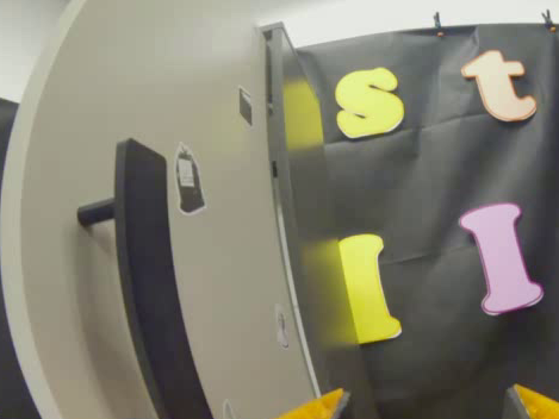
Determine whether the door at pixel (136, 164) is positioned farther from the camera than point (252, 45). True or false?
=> False.
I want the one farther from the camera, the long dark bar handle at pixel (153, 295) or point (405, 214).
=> Point (405, 214).
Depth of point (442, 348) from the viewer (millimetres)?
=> 766 millimetres.
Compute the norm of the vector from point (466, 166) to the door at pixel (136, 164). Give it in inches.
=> 35.1 inches.
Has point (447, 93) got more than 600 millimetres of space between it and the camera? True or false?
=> True.
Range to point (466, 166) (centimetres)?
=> 85.7 centimetres.
